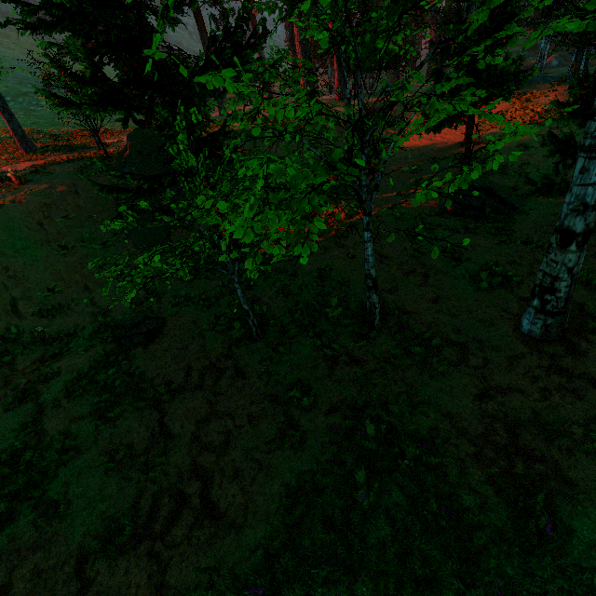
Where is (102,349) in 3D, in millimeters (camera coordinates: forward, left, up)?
(8578, 5616, -1488)

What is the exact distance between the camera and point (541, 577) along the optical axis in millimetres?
3826

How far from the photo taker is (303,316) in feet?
29.1

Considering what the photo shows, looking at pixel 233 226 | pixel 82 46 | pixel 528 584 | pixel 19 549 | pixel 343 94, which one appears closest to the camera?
pixel 233 226

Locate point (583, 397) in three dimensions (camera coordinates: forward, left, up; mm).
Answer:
(5453, -5223, -1815)

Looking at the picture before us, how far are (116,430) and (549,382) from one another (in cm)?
928

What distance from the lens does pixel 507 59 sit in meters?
11.8

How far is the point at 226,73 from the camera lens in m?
3.49

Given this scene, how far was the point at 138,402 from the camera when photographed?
7.38 metres

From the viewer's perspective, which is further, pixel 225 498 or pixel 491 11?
pixel 225 498

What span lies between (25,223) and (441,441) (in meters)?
16.8

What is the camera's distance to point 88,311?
40.1 ft

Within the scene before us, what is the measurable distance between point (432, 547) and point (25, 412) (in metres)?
9.11

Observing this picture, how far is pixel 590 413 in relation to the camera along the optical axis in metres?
5.20

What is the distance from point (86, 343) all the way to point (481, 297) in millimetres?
12759

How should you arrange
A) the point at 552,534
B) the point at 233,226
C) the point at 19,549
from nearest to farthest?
the point at 233,226
the point at 552,534
the point at 19,549

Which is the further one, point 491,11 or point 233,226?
point 491,11

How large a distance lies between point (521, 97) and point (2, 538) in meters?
35.2

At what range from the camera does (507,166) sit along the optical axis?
15695 mm

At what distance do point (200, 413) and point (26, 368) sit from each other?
730 centimetres

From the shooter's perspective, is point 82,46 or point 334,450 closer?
point 334,450

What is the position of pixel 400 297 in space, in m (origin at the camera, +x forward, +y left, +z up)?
(8.67, -2.99, 0.01)

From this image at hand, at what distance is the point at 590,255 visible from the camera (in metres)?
9.02
